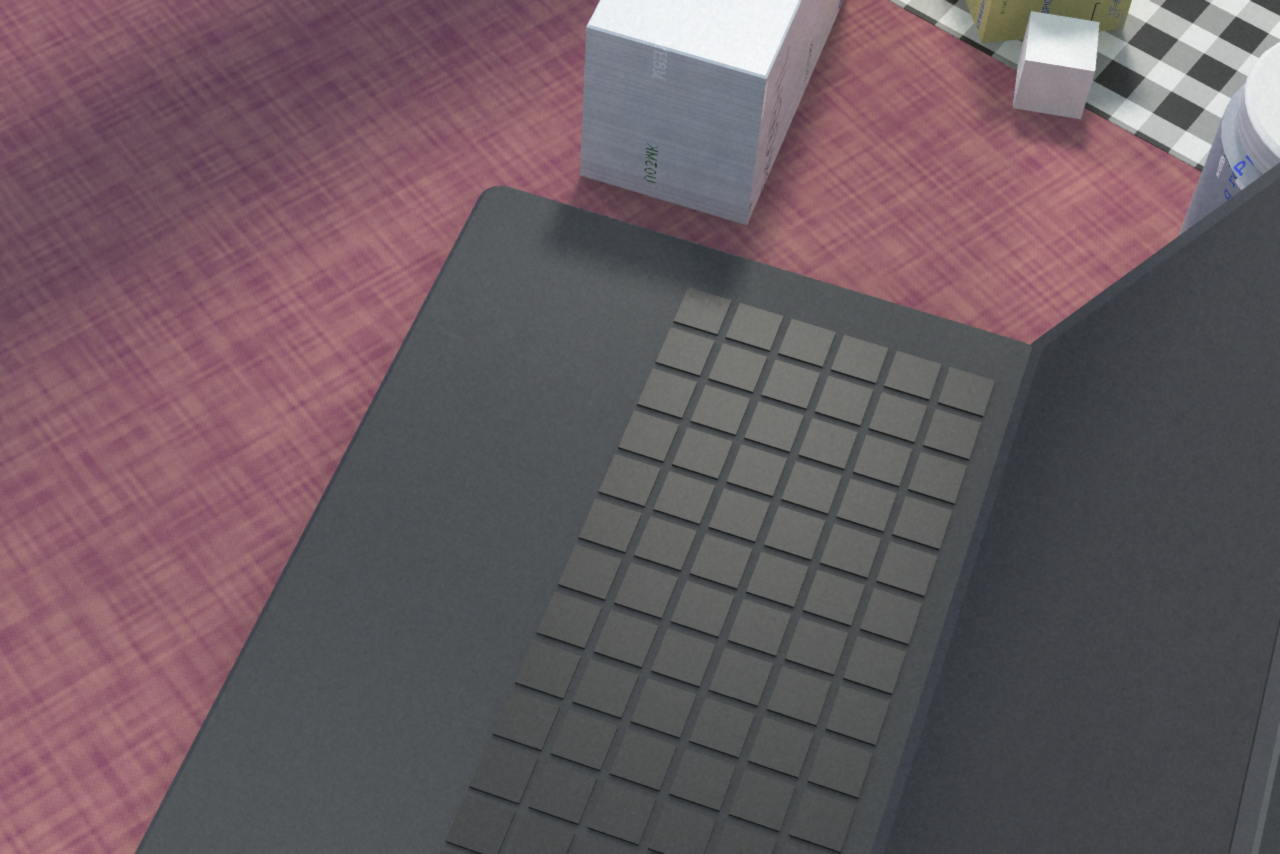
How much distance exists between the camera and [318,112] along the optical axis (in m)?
0.87

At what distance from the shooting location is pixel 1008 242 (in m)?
0.85

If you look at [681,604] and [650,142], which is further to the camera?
[650,142]

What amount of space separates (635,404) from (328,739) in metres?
0.16

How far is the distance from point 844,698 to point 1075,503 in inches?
3.69

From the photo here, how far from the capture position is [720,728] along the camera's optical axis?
0.71 meters

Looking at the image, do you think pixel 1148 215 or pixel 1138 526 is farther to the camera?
pixel 1148 215

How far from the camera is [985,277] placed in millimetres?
837

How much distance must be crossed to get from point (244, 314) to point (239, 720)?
16.7 centimetres

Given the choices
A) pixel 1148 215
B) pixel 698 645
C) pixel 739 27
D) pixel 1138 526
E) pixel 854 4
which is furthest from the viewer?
pixel 854 4

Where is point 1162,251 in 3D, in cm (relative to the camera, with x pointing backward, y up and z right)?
(-74.7, 5.7, 16.8)

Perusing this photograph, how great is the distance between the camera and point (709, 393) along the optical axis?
78.5 centimetres

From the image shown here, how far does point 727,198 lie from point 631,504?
138mm

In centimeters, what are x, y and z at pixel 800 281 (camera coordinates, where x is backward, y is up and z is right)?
(-81.6, 5.1, 5.6)

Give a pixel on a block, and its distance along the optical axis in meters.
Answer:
(1056, 65), 0.864 meters

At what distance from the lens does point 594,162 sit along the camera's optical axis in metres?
0.85

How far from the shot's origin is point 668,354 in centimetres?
79.4

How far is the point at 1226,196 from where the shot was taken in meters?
0.77
